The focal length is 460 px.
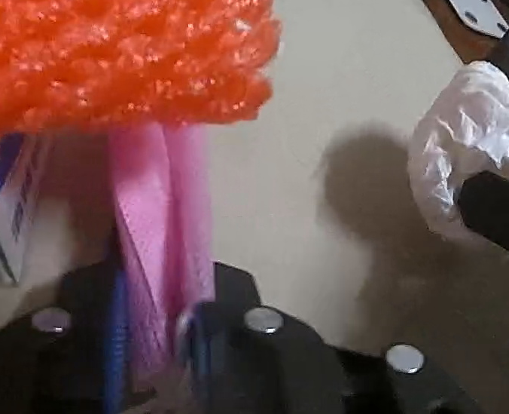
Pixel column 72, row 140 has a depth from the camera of 13 cm.
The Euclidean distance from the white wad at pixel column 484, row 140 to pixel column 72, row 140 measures 13 cm.
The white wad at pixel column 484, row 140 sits 12 cm from the camera.
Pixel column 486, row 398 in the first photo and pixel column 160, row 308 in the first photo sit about 12 cm from each other.
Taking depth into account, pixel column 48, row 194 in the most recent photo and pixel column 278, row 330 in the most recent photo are 8 cm apart.
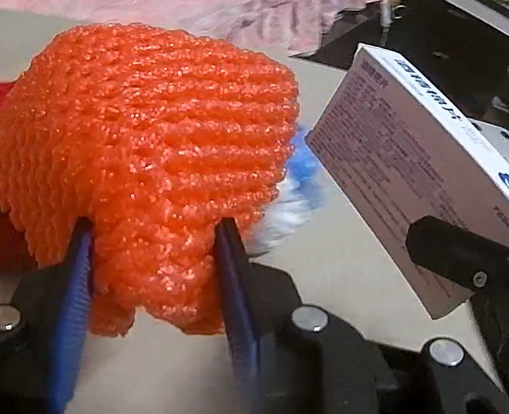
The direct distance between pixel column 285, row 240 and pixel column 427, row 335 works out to 12 cm.
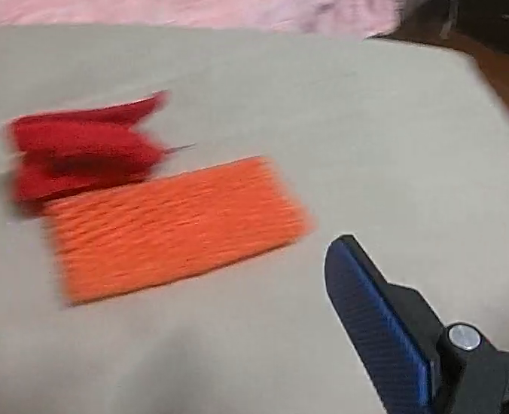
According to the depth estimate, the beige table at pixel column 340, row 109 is 36 cm from the camera.
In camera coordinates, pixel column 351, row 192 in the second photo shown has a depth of 19 cm.
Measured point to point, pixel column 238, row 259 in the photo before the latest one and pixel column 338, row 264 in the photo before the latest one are 21 cm apart.
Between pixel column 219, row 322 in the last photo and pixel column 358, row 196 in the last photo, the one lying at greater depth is pixel column 358, row 196 in the last photo.
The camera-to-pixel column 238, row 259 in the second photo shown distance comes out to 10 cm.
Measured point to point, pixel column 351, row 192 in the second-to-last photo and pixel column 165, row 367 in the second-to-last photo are 12 cm apart.
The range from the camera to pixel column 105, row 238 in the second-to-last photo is 10 cm.
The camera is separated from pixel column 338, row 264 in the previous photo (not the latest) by 30 cm.
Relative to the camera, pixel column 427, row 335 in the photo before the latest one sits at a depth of 28 cm.
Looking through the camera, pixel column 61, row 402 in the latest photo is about 18 cm away.
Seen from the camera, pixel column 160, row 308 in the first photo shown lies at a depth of 9 cm.
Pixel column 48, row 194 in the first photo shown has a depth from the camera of 12 cm.
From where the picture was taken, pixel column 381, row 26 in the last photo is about 104 cm away.
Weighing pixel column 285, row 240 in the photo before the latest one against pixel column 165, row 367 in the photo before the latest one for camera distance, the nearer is pixel column 165, row 367 in the photo before the latest one.
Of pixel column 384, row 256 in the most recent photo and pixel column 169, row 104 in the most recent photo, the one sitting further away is pixel column 169, row 104 in the most recent photo.
